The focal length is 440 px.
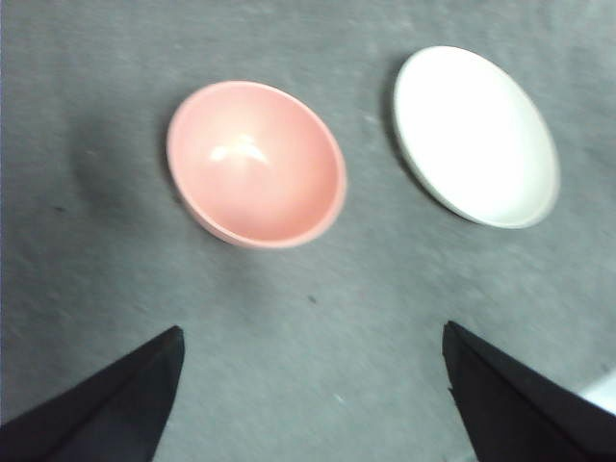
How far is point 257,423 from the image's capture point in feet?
0.963

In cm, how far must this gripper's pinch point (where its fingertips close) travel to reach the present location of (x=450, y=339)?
3.6

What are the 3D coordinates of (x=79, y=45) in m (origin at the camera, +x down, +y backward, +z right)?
(-0.138, -0.326, -0.175)

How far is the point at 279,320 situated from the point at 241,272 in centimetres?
4.6

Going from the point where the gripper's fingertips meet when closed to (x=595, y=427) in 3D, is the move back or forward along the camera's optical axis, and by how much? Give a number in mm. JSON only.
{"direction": "back", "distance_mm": 51}

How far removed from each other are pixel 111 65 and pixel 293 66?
0.155 meters

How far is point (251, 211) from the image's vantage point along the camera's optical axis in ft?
1.081

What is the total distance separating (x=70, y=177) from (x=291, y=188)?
15.2cm

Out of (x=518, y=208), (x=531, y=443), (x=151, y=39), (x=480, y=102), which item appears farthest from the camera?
(x=480, y=102)

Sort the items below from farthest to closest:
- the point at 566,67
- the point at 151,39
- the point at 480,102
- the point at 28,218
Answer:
the point at 566,67, the point at 480,102, the point at 151,39, the point at 28,218

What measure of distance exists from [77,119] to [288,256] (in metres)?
0.179

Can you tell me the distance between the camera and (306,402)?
31.2 centimetres

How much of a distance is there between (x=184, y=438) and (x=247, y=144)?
210 mm

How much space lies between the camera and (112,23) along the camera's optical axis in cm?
34.3

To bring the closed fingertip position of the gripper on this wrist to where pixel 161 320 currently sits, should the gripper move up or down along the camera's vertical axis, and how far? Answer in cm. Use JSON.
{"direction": "down", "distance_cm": 2.9}

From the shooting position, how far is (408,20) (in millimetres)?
495

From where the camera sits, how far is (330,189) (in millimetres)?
326

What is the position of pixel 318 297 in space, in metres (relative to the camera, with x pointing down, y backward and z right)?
(0.052, -0.341, 0.002)

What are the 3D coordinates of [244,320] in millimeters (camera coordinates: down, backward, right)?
(64, -312, -50)

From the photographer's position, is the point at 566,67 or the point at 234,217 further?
the point at 566,67

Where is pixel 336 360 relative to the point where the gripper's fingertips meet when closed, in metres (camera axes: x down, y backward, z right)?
(0.068, -0.207, 0.015)

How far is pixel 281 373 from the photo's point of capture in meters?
0.310

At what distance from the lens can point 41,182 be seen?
0.939 ft

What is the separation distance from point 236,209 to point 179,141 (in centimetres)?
6.6

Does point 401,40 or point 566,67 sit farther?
point 566,67

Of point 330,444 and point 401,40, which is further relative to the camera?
point 401,40

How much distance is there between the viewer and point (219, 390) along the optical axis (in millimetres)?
291
